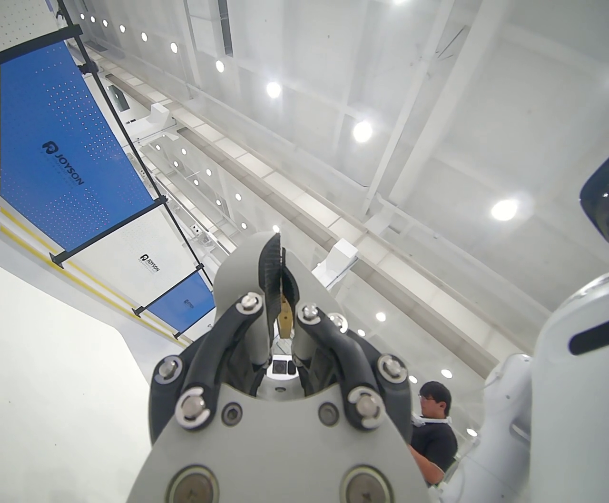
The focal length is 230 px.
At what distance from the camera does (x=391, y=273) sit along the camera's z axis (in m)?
5.160

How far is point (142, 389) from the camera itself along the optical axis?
0.525m

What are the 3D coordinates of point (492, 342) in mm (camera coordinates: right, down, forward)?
(4383, 1894, 4619)

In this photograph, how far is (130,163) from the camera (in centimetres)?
200.2

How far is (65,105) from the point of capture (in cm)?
143.0

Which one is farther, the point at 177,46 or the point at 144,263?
the point at 177,46

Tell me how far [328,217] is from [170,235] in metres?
4.046

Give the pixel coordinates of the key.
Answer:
(284, 316)

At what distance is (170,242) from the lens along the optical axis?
9.586 ft

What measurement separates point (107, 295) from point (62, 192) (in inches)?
54.12

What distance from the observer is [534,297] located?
404.6 centimetres

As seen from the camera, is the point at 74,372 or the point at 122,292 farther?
the point at 122,292

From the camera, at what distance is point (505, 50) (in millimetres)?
2648

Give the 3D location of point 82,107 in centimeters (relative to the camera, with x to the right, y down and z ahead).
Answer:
(-148.0, -105.4, 151.0)

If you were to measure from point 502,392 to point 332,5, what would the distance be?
5804 millimetres

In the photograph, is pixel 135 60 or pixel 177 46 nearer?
pixel 177 46

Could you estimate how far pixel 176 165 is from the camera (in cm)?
903.2

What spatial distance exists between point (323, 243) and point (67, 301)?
18.072ft
